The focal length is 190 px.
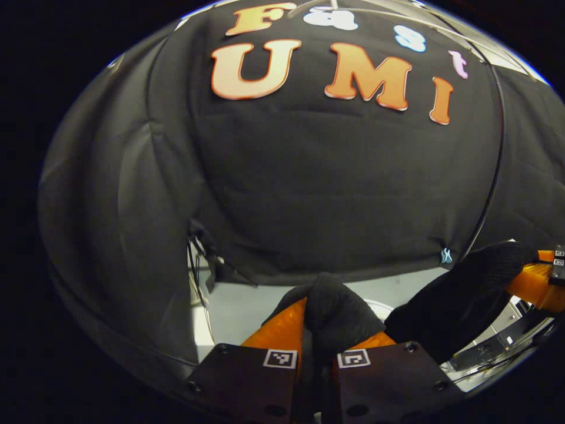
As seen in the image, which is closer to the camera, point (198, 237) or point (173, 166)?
point (173, 166)

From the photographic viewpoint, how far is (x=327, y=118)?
1.895ft

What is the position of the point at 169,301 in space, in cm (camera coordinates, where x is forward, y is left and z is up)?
(63.1, 52.1, -43.1)

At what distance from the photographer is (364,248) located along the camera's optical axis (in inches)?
34.60

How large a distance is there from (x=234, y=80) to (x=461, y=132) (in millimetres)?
1023

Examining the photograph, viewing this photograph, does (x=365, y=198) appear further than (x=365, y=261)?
No

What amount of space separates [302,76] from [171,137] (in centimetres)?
56.5

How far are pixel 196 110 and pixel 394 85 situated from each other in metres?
0.780

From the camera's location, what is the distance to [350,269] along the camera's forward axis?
0.971 metres

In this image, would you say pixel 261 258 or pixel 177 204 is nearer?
pixel 177 204

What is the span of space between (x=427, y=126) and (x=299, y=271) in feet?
3.392

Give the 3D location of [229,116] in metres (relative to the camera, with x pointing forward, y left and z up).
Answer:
(0.596, 0.211, 0.394)

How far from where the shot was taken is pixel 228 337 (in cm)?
70.8

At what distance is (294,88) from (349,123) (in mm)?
250

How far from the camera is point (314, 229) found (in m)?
0.825

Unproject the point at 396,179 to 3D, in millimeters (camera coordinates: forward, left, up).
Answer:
(666, -466, 158)

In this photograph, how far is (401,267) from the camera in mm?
963

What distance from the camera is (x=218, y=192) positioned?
2.541 feet

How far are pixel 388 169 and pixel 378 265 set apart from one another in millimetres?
661

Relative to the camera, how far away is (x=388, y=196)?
27.99 inches

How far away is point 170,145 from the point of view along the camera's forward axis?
2.064ft
